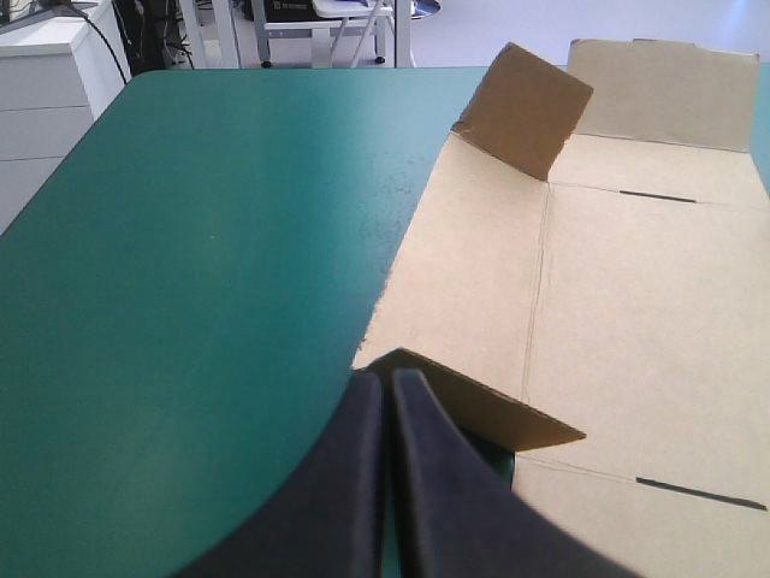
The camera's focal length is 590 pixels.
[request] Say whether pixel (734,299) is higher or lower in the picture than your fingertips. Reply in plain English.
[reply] In the picture, pixel (734,299) appears higher than the fingertips.
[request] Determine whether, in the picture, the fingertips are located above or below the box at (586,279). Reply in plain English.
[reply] In the picture, the fingertips are below the box at (586,279).
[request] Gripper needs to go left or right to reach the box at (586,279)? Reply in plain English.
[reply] Compared with the jaws, the box at (586,279) is off to the right.
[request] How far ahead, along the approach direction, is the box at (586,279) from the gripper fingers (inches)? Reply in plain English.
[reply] Looking down the gripper's axis, the fingertips are behind the box at (586,279) by 11.6 in.
